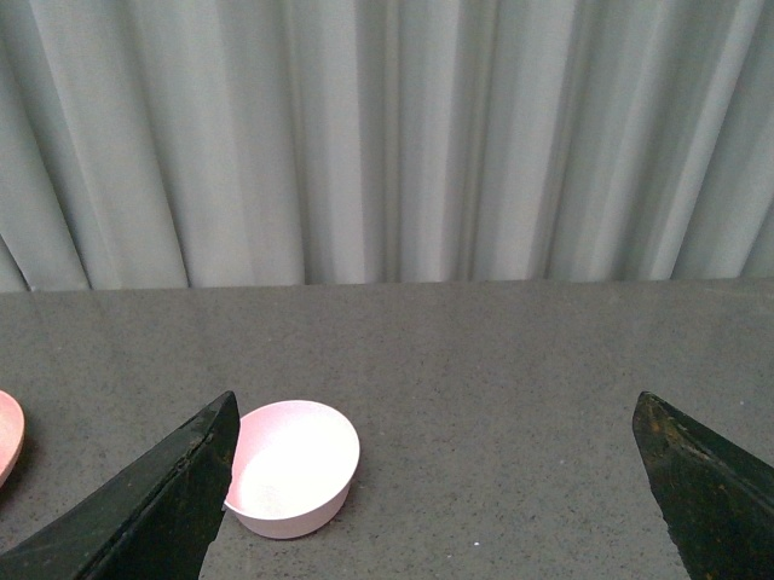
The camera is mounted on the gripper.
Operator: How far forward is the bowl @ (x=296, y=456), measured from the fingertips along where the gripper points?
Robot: Around 236mm forward.
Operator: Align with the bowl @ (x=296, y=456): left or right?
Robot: left
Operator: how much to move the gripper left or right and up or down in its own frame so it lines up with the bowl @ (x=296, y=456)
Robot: Move 93mm left and 284mm down.
